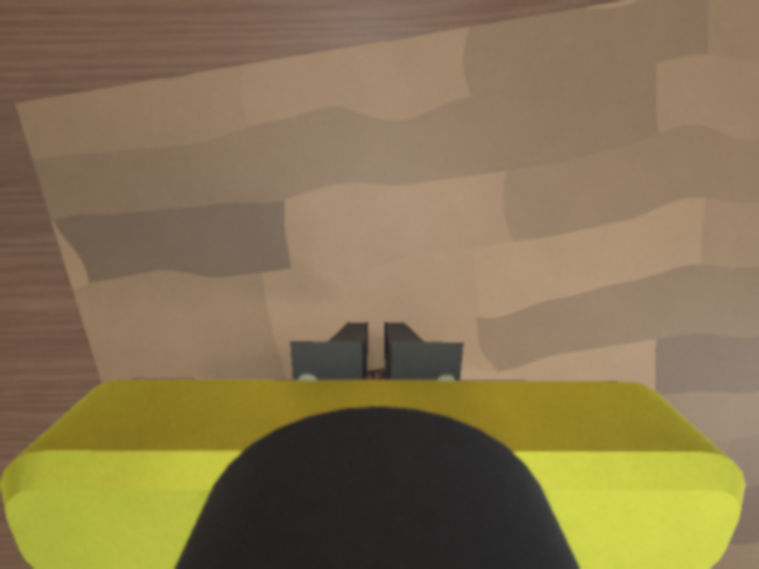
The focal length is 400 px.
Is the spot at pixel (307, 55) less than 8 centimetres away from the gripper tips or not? No.
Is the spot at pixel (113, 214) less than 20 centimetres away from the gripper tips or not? Yes.
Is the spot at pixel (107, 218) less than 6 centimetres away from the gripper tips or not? No.
